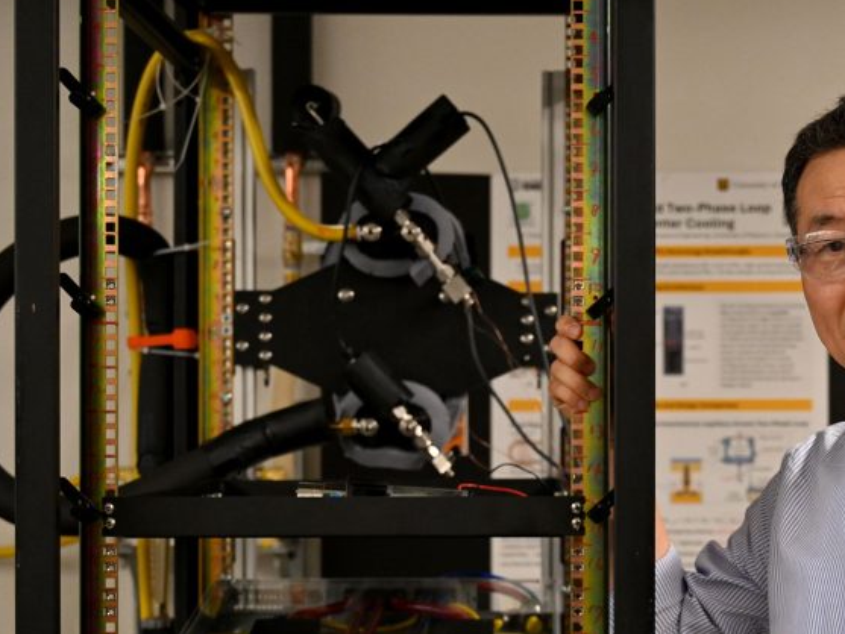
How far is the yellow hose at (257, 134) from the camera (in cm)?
148.3
